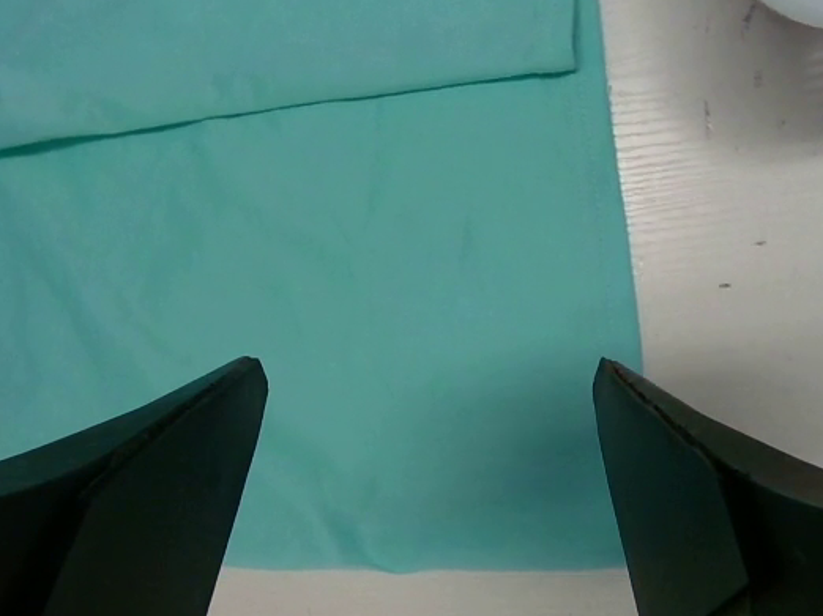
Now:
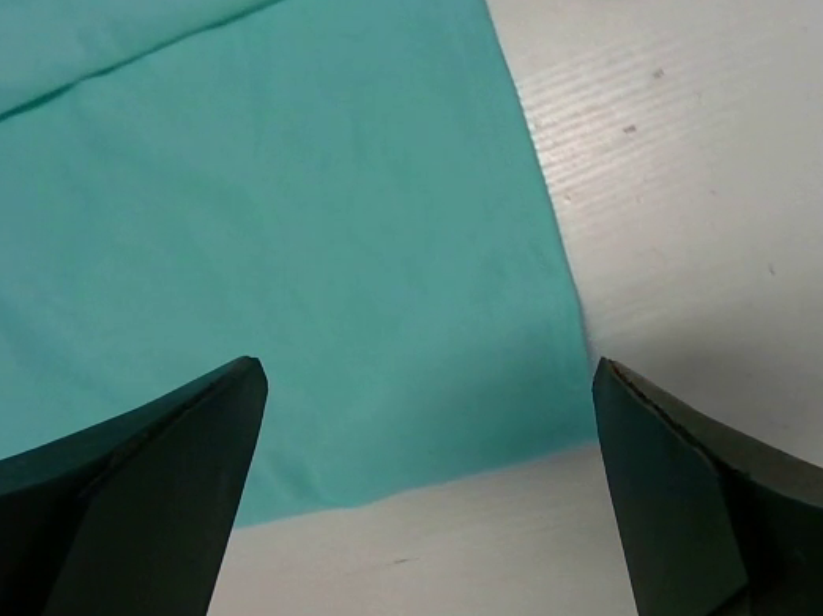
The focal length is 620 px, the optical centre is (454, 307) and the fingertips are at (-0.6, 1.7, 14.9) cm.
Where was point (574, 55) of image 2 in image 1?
[687, 208]
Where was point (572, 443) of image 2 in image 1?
[614, 564]
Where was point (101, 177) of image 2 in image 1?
[207, 213]
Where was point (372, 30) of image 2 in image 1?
[502, 141]
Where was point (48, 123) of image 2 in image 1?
[164, 151]
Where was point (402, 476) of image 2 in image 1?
[448, 554]
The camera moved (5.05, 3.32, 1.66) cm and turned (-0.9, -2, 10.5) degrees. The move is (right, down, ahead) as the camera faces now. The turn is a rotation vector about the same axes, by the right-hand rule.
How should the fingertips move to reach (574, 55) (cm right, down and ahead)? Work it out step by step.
Same point in image 1: (687, 208)
Lens distortion: small
Without the rotation = (687, 208) rotated by (0.9, 2, -10.5) degrees = (689, 153)
Parallax in x = 689 - 574 = 115 px
Pixels from centre = 689 - 454 = 235 px
Depth = (focal length * move right - pixels from centre * move ahead) / parallax = (620 * 5.05 - 235 * 1.66) / 115 = (3131 - 390.1) / 115 = 2740.9 / 115 = 23.8 cm
Right of the camera = (x - centre x) * depth / focal length = (574 - 454) * 23.8 / 620 = 4.6 cm
Down from the camera = (y - centre y) * depth / focal length = (55 - 307) * 23.8 / 620 = -9.7 cm
From the fingertips = (right, down, depth) - fingertips = (4.6, -9.7, 23.8) - (-0.6, 1.7, 14.9) = (5.2, -11.4, 8.9) cm
Between the fingers? no
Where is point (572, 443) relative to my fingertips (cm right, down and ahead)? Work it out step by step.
Same point in image 1: (614, 564)
Lens distortion: small
Without the rotation = (614, 564) rotated by (0.9, 2, -10.5) degrees = (680, 520)
Parallax in x = 680 - 572 = 108 px
Pixels from centre = 680 - 454 = 226 px
Depth = (focal length * move right - pixels from centre * move ahead) / parallax = (620 * 5.05 - 226 * 1.66) / 108 = (3131 - 375.16) / 108 = 2755.84 / 108 = 25.5 cm
Right of the camera = (x - centre x) * depth / focal length = (572 - 454) * 25.5 / 620 = 4.9 cm
Down from the camera = (y - centre y) * depth / focal length = (443 - 307) * 25.5 / 620 = 5.6 cm
From the fingertips = (right, down, depth) - fingertips = (4.9, 5.6, 25.5) - (-0.6, 1.7, 14.9) = (5.5, 3.9, 10.6) cm
Between the fingers? no
